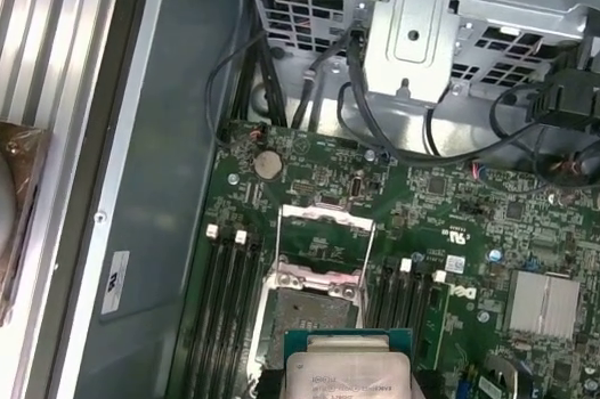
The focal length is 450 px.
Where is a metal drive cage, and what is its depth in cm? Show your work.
Location: (440, 5)
Edge pixels: (261, 19), (585, 19)
Size in pixels = 585 - 261 = 324 px
Physical size ≈ 19.8 cm
Depth = focal length · physical size / size in pixels = 450 · 19.8 / 324 = 27.5 cm
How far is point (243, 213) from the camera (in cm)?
32.9
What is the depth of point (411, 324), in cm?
31.5
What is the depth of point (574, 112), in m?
0.254
